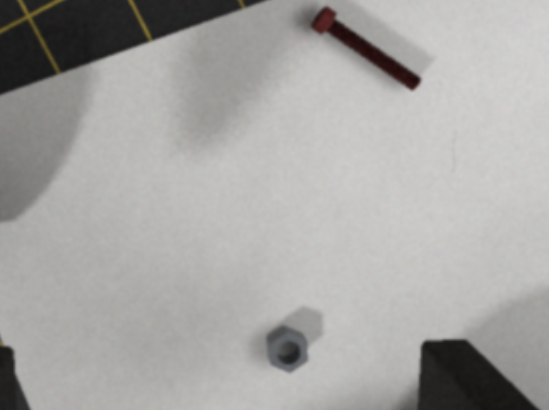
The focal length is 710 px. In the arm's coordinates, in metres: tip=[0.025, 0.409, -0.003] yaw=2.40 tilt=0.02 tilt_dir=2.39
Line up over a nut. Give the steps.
Nut: at (293, 358)
Where the gripper would land: (200, 305)
Error right in the image ≈ 0.023 m
Error up in the image ≈ -0.014 m
Image right, in the arm's axes = (cos(yaw), sin(yaw)) = (cos(2.40), sin(2.40)) = (-0.737, 0.675)
Image up, in the arm's axes = (-sin(yaw), cos(yaw)) = (-0.675, -0.737)
Move = error right × image right + error up × image up = 0.023 × (-0.737, 0.675) + (-0.014) × (-0.675, -0.737) = (-0.008, 0.026) m
Target = tip + move = (0.025, 0.409) + (-0.008, 0.026) = (0.017, 0.435) m
Length of the move = √((-0.008)² + 0.026²) = 0.027 m
Lined up before moving (within 0.02 m)? 0.027 ≥ 0.02, so no
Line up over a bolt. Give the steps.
Bolt: at (364, 48)
Where the gripper would land: (200, 305)
Error right in the image ≈ 0.038 m
Error up in the image ≈ 0.065 m
Image right, in the arm's axes = (cos(yaw), sin(yaw)) = (cos(2.40), sin(2.40)) = (-0.737, 0.675)
Image up, in the arm's axes = (-sin(yaw), cos(yaw)) = (-0.675, -0.737)
Move = error right × image right + error up × image up = 0.038 × (-0.737, 0.675) + 0.065 × (-0.675, -0.737) = (-0.072, -0.022) m
Target = tip + move = (0.025, 0.409) + (-0.072, -0.022) = (-0.047, 0.387) m
Length of the move = √((-0.072)² + (-0.022)²) = 0.075 m
Lined up before moving (within 0.02 m)? 0.075 ≥ 0.02, so no
